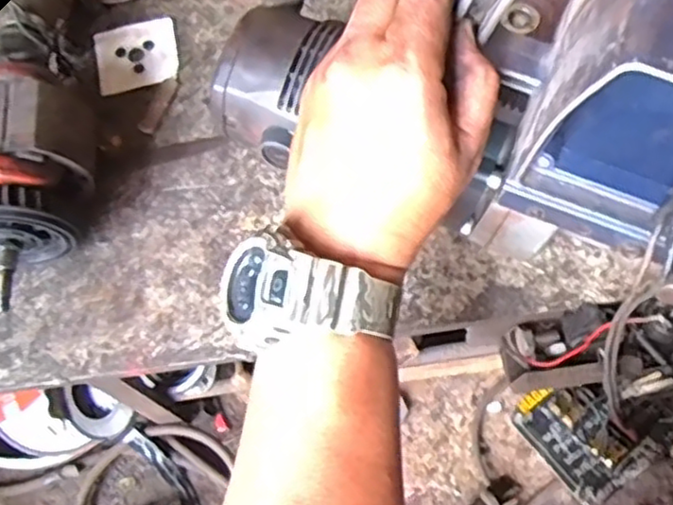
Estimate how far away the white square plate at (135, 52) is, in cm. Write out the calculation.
Edge pixels: (96, 65), (177, 47)
Real span ≈ 6.1 cm
Span in the image = sqrt((177 - 96)^2 + (65 - 47)^2) = 83 px
Focal length ≈ 690 px
Distance from the camera = focal length * real span / span in the image = 690 * 6.1 / 83 = 50.7 cm
